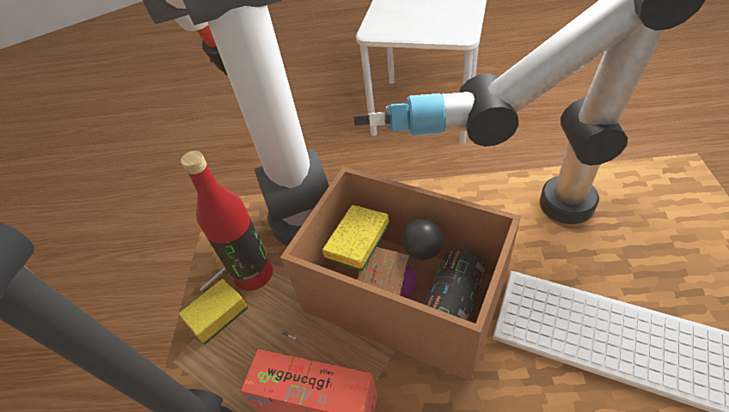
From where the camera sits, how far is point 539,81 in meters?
0.651

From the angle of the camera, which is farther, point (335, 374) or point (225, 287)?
point (225, 287)

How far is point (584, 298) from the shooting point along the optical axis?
0.755 m

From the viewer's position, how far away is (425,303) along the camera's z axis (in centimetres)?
72.7

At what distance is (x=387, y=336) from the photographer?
2.366 feet

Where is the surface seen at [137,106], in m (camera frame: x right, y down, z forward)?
(-1.150, -0.506, 2.344)

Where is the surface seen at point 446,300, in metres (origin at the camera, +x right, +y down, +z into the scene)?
(0.125, 0.145, 0.706)

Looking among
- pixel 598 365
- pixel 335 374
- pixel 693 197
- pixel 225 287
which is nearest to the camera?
pixel 335 374

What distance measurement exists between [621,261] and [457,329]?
39.8 centimetres

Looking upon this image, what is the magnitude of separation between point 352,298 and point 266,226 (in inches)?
13.40

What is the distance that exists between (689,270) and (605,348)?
22.8 centimetres

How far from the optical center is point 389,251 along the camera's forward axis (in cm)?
74.3

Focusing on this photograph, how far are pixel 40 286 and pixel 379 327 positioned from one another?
45.5 cm

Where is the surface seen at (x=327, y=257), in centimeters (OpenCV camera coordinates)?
(-5.9, 8.1, 73.0)

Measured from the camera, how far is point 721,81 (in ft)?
6.575

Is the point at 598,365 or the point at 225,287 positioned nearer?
the point at 598,365

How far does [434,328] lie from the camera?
62.5cm

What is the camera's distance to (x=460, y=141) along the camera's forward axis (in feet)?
6.283

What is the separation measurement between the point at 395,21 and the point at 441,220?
1182mm

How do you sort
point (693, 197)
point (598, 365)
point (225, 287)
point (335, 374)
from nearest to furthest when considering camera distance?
point (335, 374), point (598, 365), point (225, 287), point (693, 197)

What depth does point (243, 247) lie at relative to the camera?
29.95 inches

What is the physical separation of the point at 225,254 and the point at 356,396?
31.3 cm

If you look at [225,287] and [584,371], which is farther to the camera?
[225,287]
